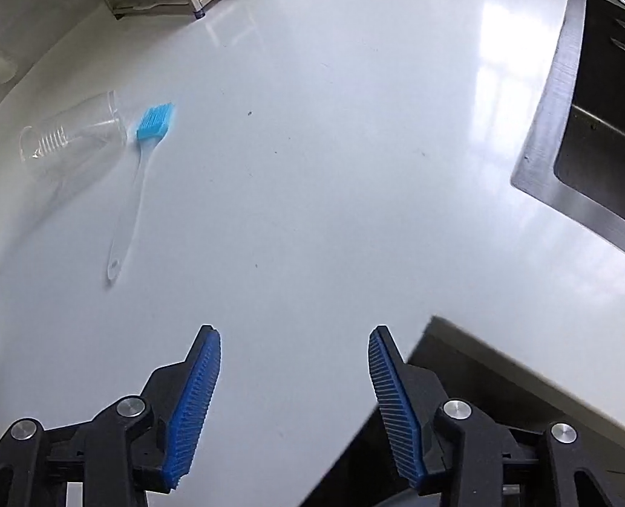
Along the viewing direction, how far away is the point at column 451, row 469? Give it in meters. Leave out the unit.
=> 0.064
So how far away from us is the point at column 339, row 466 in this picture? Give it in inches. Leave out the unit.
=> 6.3
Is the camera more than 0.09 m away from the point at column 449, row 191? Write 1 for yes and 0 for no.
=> 1
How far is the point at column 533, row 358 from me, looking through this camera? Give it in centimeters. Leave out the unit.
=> 15.7
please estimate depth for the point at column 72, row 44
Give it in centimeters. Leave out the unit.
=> 41.0
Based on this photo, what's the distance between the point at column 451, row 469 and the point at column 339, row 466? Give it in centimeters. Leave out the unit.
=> 11.3
